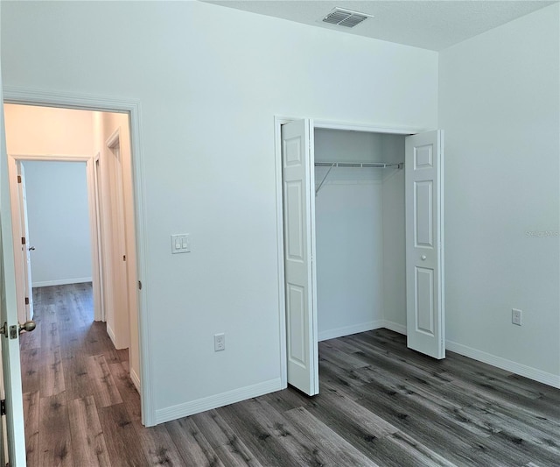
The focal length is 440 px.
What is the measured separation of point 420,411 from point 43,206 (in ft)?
25.4

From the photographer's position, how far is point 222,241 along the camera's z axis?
3088 millimetres

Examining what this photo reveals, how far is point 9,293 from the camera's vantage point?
159cm

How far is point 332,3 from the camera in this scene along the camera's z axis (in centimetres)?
296

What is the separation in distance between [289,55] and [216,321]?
2022 millimetres

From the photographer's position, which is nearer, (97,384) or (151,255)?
(151,255)

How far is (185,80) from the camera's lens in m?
2.89

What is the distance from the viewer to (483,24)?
344 centimetres

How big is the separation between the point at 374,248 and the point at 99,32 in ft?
10.8

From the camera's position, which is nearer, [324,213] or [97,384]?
[97,384]

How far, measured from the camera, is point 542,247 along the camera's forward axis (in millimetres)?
3332

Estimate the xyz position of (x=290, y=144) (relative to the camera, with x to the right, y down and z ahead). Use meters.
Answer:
(0.08, -0.66, 3.23)

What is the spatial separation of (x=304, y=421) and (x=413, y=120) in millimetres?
2715

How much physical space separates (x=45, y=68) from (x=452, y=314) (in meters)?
3.76

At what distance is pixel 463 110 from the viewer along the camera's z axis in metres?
3.88

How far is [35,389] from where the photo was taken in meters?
3.53

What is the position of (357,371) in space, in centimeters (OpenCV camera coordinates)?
(65, 117, 369)

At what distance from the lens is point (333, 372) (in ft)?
12.1

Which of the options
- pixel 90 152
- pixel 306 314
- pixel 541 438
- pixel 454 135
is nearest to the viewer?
pixel 541 438

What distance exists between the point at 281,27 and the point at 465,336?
10.1ft

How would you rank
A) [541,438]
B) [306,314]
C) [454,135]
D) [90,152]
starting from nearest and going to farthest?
[541,438] → [306,314] → [454,135] → [90,152]

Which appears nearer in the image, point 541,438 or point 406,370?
point 541,438

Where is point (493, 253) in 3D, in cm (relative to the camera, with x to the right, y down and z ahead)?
(180, 17, 368)
